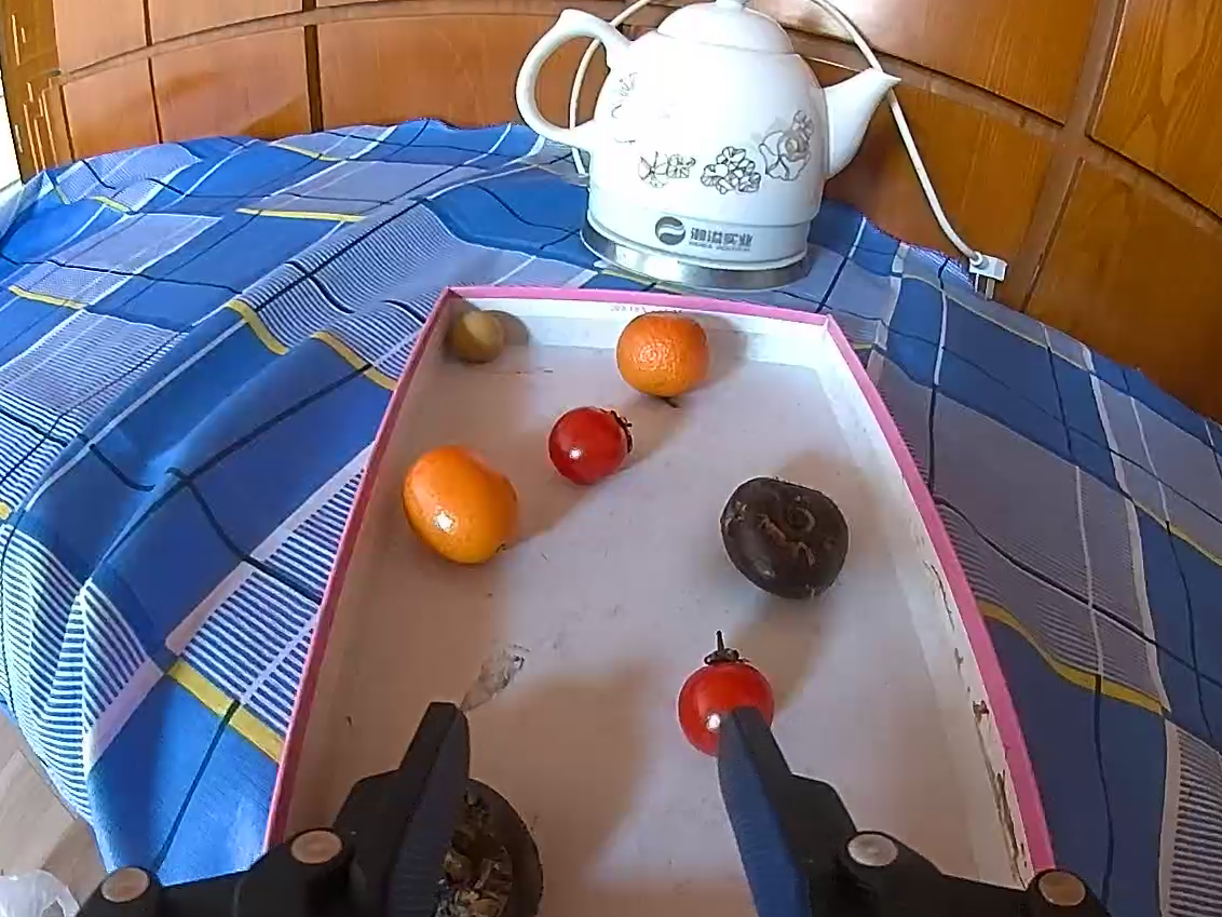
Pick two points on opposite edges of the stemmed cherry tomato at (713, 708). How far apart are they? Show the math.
Actual span ≈ 2.5 cm
Edge pixels: (686, 737), (754, 666)
Apparent span = √((754 − 686)² + (737 − 666)²) = 98 px
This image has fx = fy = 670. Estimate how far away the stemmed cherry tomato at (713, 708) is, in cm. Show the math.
Depth = focal length × actual span ÷ apparent span = 670 × 2.5 ÷ 98 = 17.1 cm
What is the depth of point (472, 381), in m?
0.28
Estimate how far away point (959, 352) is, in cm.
35.0
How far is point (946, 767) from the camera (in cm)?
17.3
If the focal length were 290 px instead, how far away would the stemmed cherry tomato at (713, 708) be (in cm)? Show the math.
Depth = focal length × actual span ÷ apparent span = 290 × 2.5 ÷ 98 = 7.4 cm
